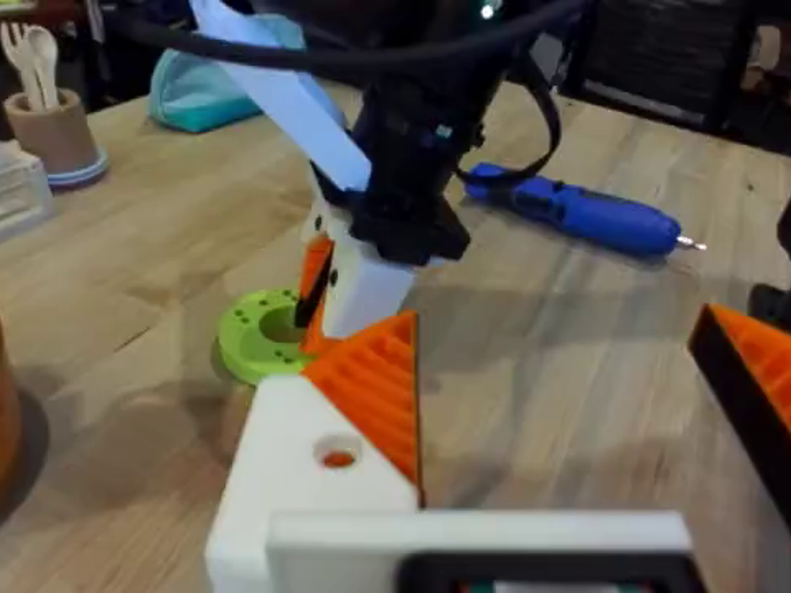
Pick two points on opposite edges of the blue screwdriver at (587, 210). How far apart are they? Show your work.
Real size ~ 4.2 cm
Edge pixels: (581, 235), (593, 191)
Size in pixels = sqrt((593 - 581)**2 + (235 - 191)**2) = 46 px
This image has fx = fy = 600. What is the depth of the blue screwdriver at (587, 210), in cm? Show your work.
Distance from the camera = focal length * real size / size in pixels = 600 * 4.2 / 46 = 54.8 cm
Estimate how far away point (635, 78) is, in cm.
167.9
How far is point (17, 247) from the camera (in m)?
0.461
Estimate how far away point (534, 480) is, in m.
0.347
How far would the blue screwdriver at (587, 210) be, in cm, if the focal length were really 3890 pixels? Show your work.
Distance from the camera = focal length * real size / size in pixels = 3890 * 4.2 / 46 = 355.2 cm
